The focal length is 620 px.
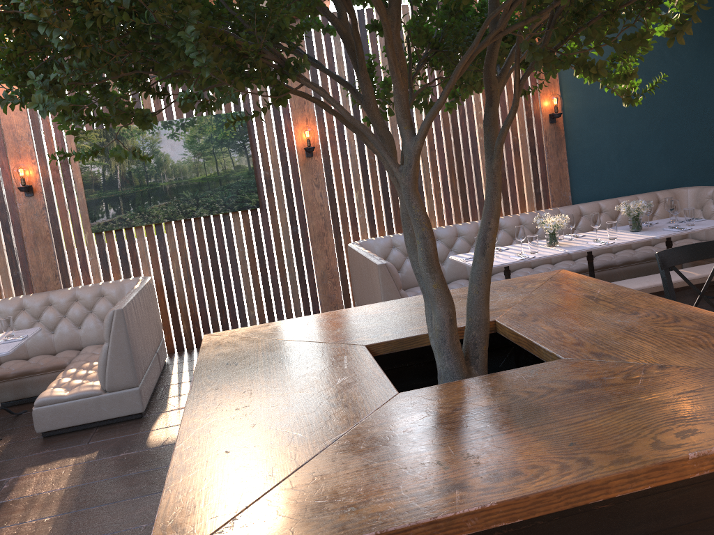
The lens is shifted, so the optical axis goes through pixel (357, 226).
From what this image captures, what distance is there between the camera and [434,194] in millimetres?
6708

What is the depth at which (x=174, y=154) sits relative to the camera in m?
6.13

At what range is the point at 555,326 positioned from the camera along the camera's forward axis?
7.17ft

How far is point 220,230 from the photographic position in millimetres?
6327

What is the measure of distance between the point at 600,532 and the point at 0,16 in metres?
1.97

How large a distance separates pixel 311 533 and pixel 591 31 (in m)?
1.50

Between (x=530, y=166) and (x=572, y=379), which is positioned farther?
(x=530, y=166)

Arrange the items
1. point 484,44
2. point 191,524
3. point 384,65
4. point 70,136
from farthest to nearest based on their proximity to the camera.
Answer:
point 384,65
point 70,136
point 484,44
point 191,524

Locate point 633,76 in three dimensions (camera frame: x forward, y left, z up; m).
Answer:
(2.42, -1.09, 0.59)

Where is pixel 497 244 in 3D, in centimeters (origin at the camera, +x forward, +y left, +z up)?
(661, -150, -20)

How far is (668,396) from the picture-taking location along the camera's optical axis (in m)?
1.51

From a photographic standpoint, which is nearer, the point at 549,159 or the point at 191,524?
the point at 191,524

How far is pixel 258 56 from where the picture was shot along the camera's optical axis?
1735 mm

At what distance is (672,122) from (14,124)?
7080 mm

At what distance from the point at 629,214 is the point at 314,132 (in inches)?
124

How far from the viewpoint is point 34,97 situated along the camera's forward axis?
1651 mm

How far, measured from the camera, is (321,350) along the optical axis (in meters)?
2.30

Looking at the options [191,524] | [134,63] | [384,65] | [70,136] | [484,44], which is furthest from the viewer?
[384,65]

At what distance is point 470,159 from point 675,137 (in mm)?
2558

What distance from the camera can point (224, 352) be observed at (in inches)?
96.9

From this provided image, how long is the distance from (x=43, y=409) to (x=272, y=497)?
388 cm

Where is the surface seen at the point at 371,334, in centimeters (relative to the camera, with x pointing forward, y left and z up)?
(242, -6, -42)

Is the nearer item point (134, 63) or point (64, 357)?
point (134, 63)
